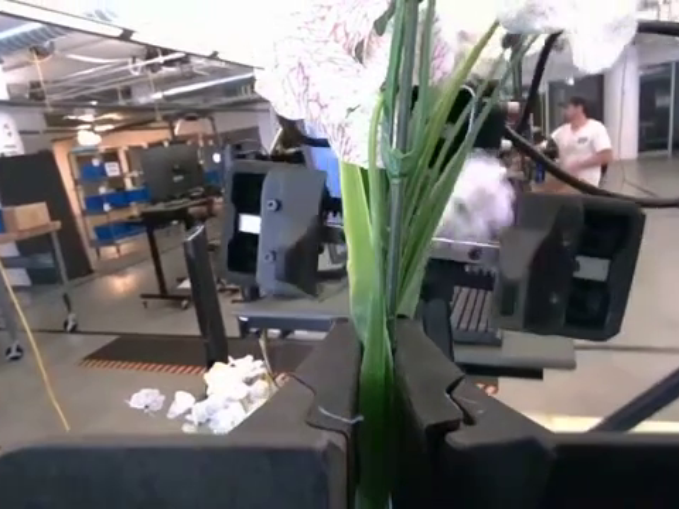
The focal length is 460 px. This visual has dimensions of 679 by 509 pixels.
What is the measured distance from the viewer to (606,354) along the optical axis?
274.9 cm

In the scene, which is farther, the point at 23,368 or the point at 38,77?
the point at 38,77

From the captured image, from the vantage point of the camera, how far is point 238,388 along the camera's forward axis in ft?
1.178

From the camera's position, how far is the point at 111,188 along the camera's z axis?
5.455 m

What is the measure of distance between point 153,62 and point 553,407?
522.5 cm

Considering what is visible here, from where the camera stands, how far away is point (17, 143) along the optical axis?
5085 mm

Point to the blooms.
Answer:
(333, 57)

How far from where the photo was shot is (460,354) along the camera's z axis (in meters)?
0.932

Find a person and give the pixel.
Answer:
(569, 135)

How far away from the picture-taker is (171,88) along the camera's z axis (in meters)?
5.289

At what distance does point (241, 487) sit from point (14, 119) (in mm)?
6469

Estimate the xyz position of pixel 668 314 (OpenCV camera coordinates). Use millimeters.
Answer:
(2212, 406, 3135)

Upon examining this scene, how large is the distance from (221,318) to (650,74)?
518.3 centimetres

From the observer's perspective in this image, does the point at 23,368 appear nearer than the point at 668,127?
Yes

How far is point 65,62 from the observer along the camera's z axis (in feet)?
16.786

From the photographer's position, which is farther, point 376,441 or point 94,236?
point 94,236

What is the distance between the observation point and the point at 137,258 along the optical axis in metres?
6.048

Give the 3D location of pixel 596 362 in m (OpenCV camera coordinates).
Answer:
(1.480, 0.626, 2.677)

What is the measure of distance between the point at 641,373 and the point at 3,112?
6401mm
